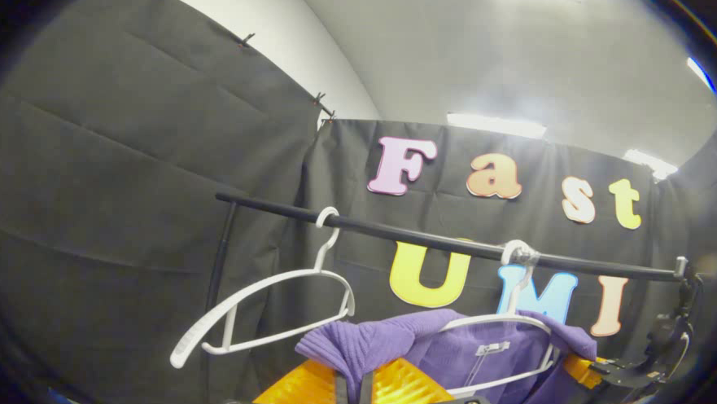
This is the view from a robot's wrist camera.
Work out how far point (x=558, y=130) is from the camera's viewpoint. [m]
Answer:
2.341 metres.
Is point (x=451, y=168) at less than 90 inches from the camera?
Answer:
Yes.
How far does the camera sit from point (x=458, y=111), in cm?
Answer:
275.7 centimetres.
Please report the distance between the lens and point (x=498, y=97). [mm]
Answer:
2286 millimetres.
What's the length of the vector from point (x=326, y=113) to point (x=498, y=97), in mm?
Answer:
1959 millimetres.
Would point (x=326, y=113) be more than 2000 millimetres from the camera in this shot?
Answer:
No.
